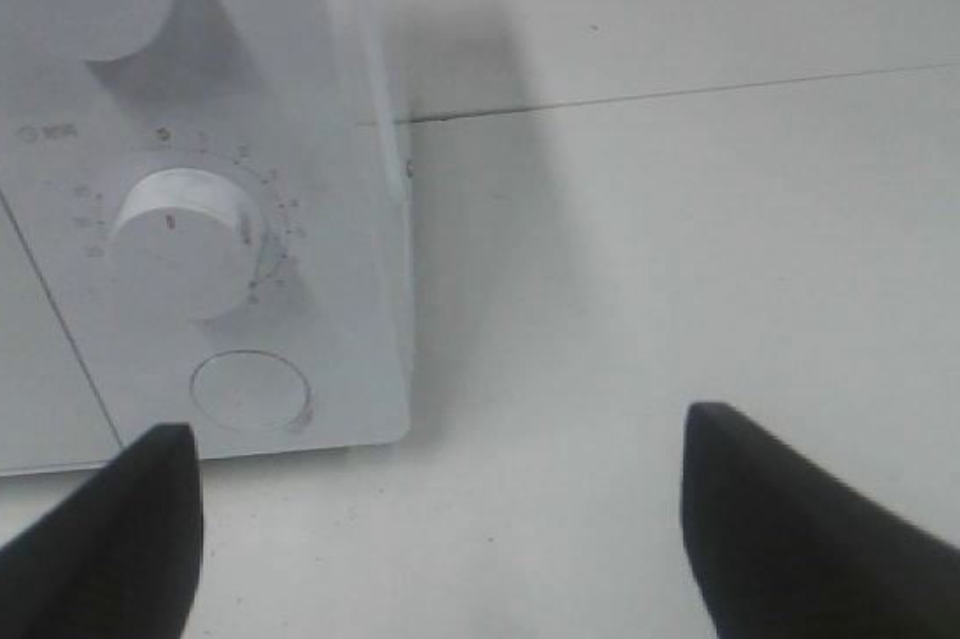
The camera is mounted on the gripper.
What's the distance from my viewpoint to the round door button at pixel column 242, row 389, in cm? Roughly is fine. About 27 cm.
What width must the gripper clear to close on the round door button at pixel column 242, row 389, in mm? About 35 mm.
